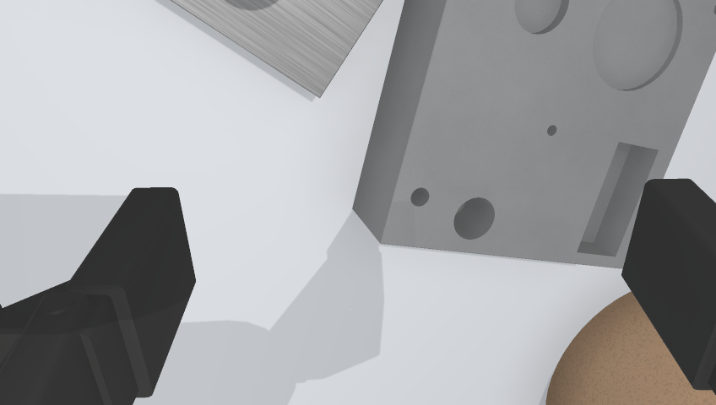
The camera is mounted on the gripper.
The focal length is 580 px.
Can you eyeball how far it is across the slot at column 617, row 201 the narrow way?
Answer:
Approx. 0.026 m
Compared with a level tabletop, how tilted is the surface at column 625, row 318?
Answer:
Approx. 75 degrees
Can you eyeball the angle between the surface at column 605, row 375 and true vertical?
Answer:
Approx. 12 degrees
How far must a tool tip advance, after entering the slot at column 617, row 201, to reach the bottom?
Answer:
Approx. 0.017 m
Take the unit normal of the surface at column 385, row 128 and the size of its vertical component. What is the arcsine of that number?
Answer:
Approx. 0 degrees
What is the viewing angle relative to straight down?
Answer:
Approx. 28 degrees
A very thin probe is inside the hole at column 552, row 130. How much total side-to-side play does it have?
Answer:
Approx. 0.005 m
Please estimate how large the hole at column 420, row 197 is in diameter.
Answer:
Approx. 0.009 m
